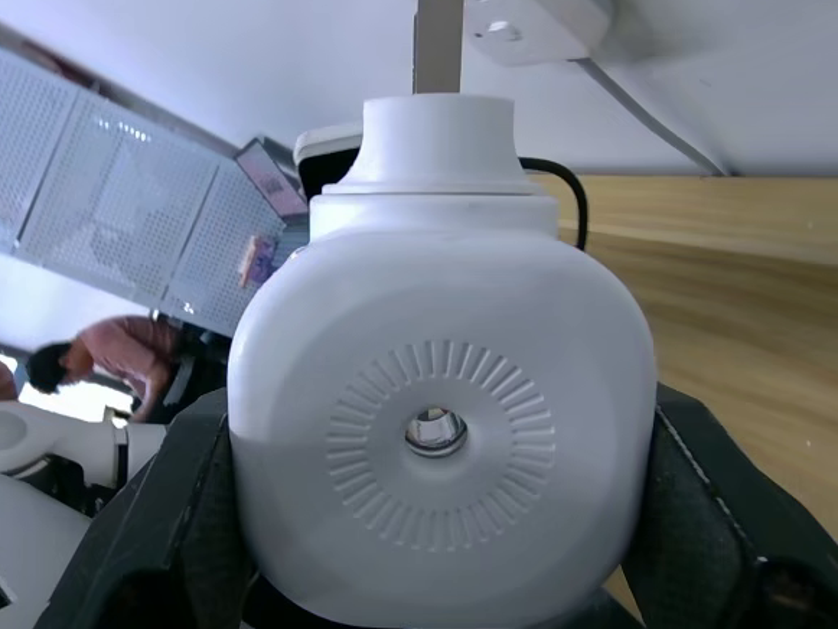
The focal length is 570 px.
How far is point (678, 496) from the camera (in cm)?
6.9
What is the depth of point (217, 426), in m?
0.077
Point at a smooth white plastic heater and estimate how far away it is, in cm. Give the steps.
Position in the image: (442, 370)
Edges: (442, 95), (442, 628)
Size in pixels = 628 - 95 = 533 px
Physical size: about 7.2 cm
Distance from the camera = focal length * physical size / size in pixels = 570 * 7.2 / 533 = 7.7 cm
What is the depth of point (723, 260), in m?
0.366
